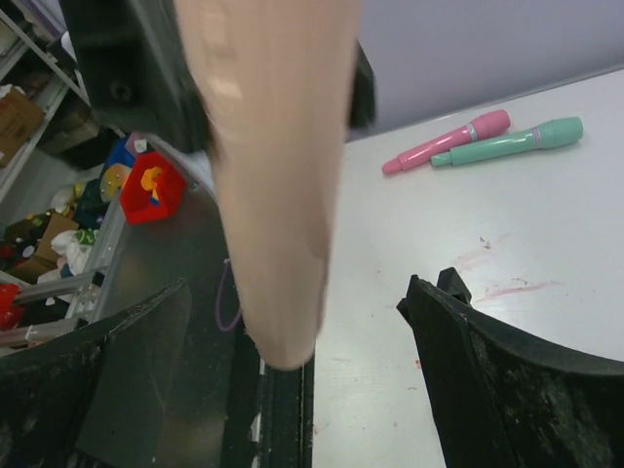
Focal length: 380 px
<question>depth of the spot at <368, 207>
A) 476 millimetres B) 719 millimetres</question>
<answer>B</answer>
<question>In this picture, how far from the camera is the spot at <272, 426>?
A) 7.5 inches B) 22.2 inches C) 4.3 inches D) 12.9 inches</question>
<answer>B</answer>
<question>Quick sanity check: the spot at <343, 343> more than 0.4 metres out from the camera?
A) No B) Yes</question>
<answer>B</answer>
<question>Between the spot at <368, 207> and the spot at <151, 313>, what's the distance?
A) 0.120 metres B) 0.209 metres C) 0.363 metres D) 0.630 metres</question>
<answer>D</answer>
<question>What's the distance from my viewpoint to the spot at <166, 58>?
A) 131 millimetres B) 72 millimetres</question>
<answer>B</answer>
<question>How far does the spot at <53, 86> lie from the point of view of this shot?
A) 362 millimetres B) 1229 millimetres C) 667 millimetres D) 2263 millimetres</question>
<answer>D</answer>
